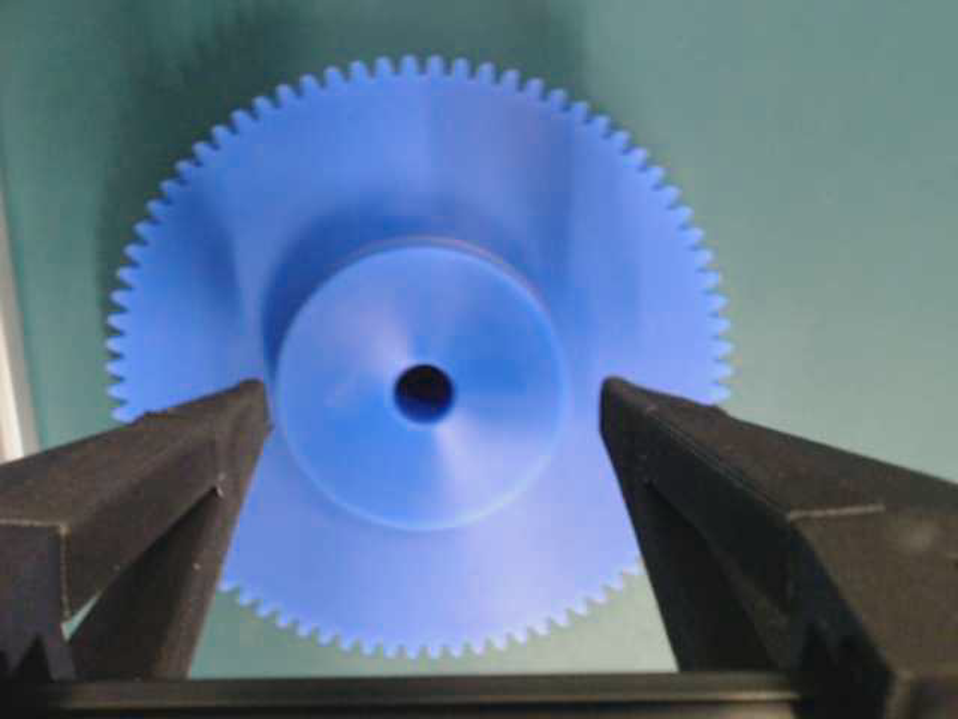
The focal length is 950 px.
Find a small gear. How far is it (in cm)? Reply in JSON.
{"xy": [419, 376], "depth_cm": 20.6}
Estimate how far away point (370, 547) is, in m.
0.22
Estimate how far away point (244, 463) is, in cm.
15.3
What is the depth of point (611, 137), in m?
0.20
